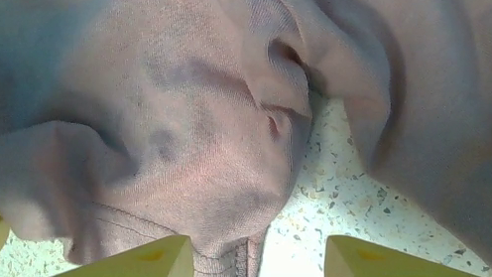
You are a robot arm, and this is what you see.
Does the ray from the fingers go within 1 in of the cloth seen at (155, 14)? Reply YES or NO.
NO
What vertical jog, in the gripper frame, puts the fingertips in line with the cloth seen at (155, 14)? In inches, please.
up 1.4 in
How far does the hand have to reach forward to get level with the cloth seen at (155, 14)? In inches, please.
3.7 in
